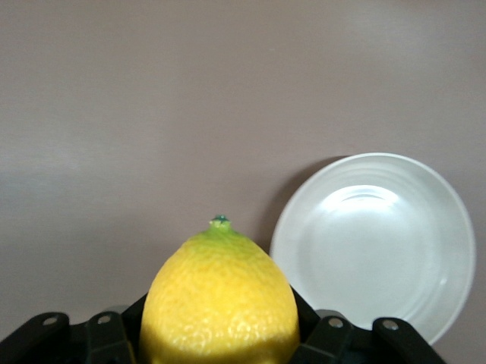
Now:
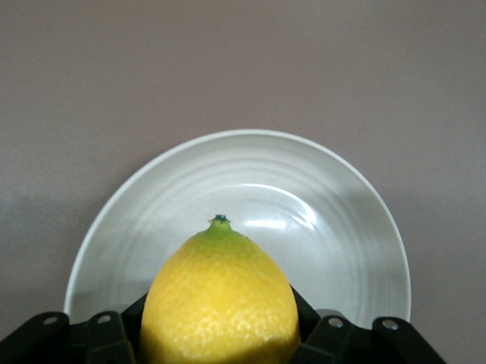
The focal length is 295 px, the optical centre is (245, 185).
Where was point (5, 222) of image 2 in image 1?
[226, 206]
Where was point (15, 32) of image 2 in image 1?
[228, 92]
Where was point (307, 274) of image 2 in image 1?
[400, 243]
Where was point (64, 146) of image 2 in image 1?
[255, 161]
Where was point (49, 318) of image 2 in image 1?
on the gripper
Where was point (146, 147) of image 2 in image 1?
[301, 161]
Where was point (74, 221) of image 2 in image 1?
[261, 206]
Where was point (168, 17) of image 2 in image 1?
[314, 73]
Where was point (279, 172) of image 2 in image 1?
[386, 178]
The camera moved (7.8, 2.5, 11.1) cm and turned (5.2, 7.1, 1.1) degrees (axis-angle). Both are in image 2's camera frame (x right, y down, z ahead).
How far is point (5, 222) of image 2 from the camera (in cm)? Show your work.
In image 1: (226, 206)
Lens distortion: small
Corrected for the turn = (226, 206) rotated by (-5.2, -7.1, -1.1) degrees = (189, 234)
Parallax in x = 189 - 5 = 184 px
Pixels from centre = 189 - 245 = -56 px
Depth = (focal length * move right - pixels from centre * move ahead) / parallax = (295 * 7.8 - (-56) * 11.1) / 184 = (2301 - (-621.6)) / 184 = 2922.6 / 184 = 15.9 cm
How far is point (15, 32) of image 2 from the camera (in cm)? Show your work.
In image 1: (228, 92)
Lens distortion: small
Corrected for the turn = (228, 92) rotated by (-5.2, -7.1, -1.1) degrees = (190, 120)
Parallax in x = 190 - 15 = 175 px
Pixels from centre = 190 - 245 = -55 px
Depth = (focal length * move right - pixels from centre * move ahead) / parallax = (295 * 7.8 - (-55) * 11.1) / 175 = (2301 - (-610.5)) / 175 = 2911.5 / 175 = 16.6 cm
